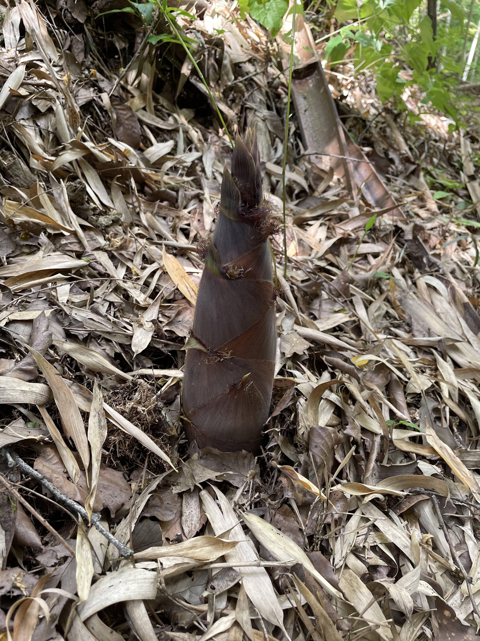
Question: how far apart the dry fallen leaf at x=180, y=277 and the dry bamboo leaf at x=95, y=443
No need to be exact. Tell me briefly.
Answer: My estimate is 242 mm.

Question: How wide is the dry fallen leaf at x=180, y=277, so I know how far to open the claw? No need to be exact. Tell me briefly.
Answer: About 19 mm.

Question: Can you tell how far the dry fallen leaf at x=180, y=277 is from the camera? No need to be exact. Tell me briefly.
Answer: About 674 mm.

